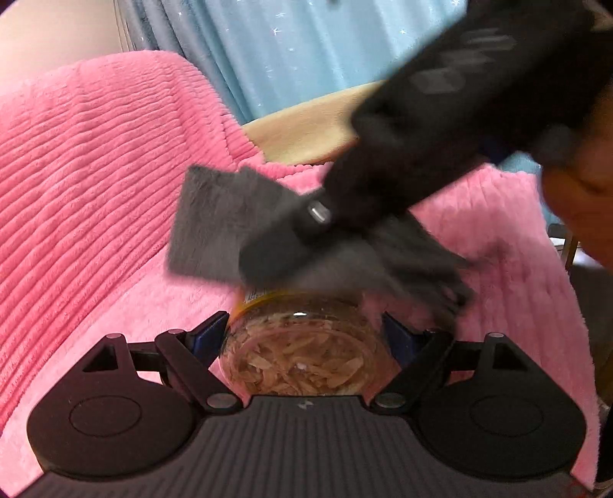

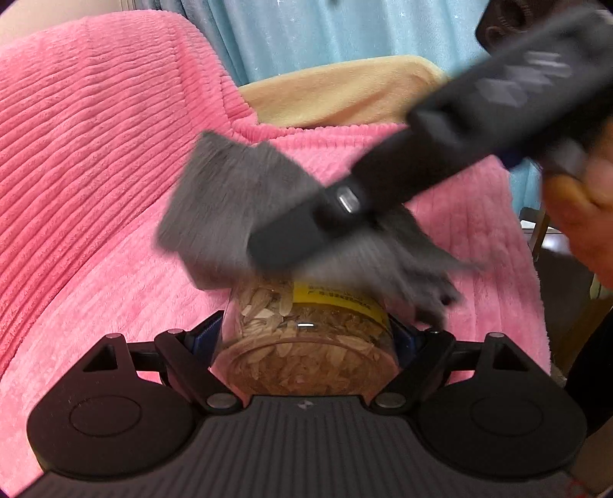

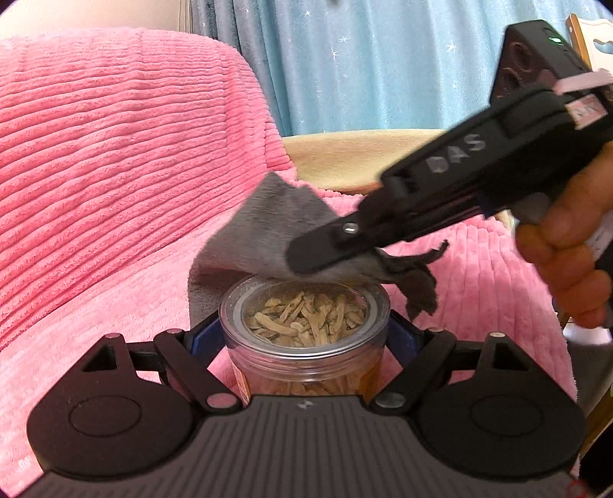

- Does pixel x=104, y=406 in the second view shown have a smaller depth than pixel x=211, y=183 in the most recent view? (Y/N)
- Y
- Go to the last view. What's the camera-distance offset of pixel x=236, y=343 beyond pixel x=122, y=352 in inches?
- 1.3in
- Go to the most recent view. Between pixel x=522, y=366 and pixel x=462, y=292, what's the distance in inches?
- 8.8in
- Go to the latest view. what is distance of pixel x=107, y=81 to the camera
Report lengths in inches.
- 12.0in
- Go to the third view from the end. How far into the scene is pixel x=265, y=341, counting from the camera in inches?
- 4.2in
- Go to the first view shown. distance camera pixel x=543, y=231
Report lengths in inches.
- 7.5in
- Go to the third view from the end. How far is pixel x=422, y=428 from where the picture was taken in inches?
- 2.0in
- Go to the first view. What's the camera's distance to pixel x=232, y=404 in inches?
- 2.4in
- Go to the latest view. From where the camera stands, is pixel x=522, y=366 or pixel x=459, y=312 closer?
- Pixel x=522, y=366
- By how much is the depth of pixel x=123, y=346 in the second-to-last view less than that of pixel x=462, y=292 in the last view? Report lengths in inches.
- 7.5in
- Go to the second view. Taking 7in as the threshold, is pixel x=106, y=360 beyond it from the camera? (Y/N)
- N
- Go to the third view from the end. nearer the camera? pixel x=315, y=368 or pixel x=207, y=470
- Pixel x=207, y=470
